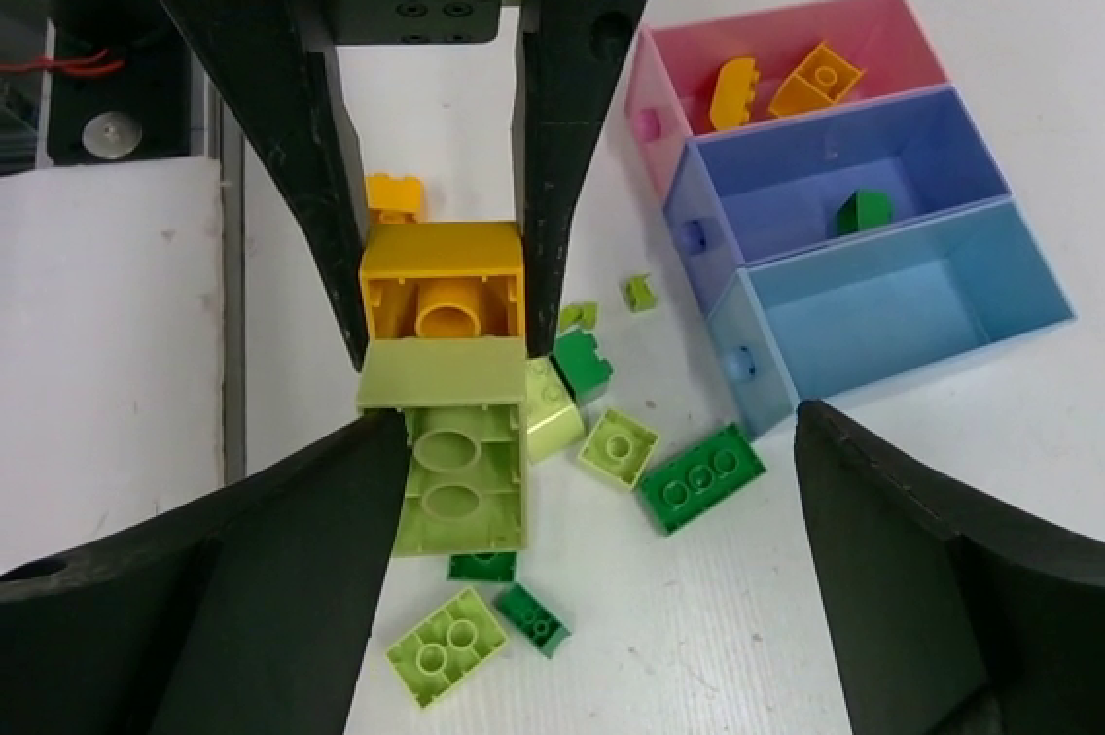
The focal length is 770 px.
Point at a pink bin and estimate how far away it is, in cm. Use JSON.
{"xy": [870, 30], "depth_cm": 48.3}
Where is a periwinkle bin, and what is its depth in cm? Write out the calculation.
Position in the image: (759, 195)
Opposite edges: (674, 236), (970, 121)
Size in the image = sqrt((970 - 674)**2 + (236 - 121)**2) = 318 px
Real size ~ 18.2 cm
Distance = focal length * real size / size in the image = 770 * 18.2 / 318 = 44.1 cm
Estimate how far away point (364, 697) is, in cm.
35.0
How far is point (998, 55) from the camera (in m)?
0.546
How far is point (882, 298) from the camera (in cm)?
45.7
